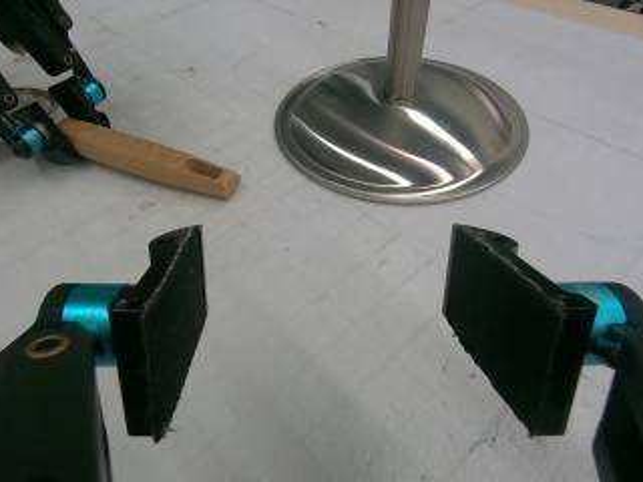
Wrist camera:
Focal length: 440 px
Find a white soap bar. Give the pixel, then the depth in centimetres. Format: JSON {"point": null, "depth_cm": null}
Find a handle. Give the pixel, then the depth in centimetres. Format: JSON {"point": [147, 159], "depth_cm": 24}
